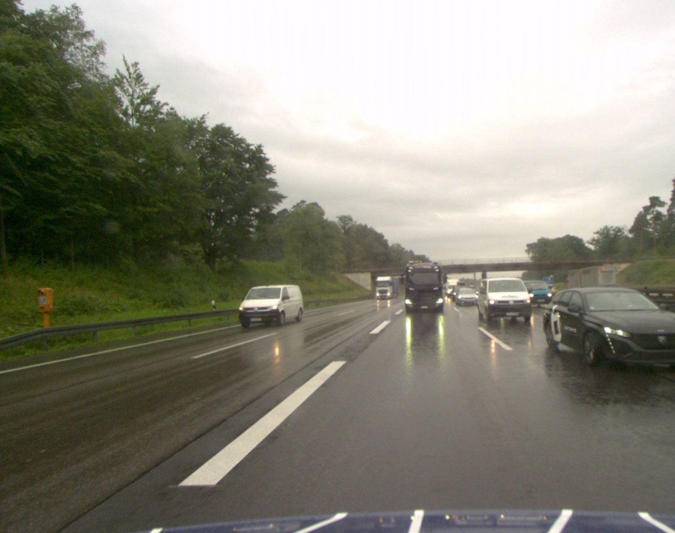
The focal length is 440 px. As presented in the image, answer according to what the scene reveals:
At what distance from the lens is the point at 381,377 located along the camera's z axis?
8154 mm

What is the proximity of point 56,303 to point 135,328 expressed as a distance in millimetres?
3826

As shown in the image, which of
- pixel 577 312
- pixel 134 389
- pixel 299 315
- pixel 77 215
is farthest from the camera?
pixel 77 215

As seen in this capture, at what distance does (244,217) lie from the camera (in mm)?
46081

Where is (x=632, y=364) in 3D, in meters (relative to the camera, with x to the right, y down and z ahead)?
(5.02, 1.66, 6.54)

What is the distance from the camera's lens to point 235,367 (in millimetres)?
10330

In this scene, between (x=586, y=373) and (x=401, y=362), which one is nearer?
(x=586, y=373)

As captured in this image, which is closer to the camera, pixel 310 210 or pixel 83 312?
pixel 83 312

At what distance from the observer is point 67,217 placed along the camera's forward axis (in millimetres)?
25616

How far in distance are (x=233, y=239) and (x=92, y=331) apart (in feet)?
98.5

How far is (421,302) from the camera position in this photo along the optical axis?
27035 mm

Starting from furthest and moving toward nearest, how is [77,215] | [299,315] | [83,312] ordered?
[77,215], [299,315], [83,312]

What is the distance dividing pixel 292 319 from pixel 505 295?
10473 mm

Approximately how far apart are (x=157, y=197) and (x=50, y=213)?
5.47 m

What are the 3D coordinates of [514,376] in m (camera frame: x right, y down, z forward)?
(3.27, 2.01, 7.45)

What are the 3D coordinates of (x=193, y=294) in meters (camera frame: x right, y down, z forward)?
(-9.20, 1.98, 31.88)

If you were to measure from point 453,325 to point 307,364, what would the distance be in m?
9.57

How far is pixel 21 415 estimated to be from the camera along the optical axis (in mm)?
7344

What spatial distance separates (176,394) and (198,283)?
29.0 meters

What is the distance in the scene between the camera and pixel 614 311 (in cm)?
874

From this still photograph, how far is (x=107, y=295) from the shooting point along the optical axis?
24.9 m

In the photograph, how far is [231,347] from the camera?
569 inches

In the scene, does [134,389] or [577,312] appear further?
[134,389]
